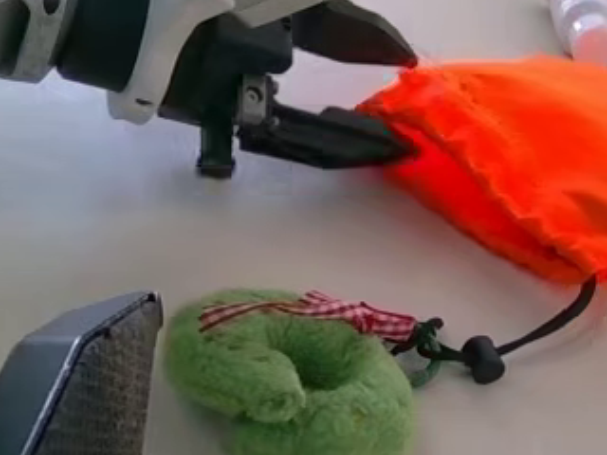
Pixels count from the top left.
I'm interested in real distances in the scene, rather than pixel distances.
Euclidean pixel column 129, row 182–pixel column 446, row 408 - 14.0 centimetres
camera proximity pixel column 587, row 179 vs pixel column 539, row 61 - pixel column 587, row 179
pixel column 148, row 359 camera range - 9.8 centimetres
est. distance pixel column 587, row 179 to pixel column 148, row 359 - 23.6 centimetres
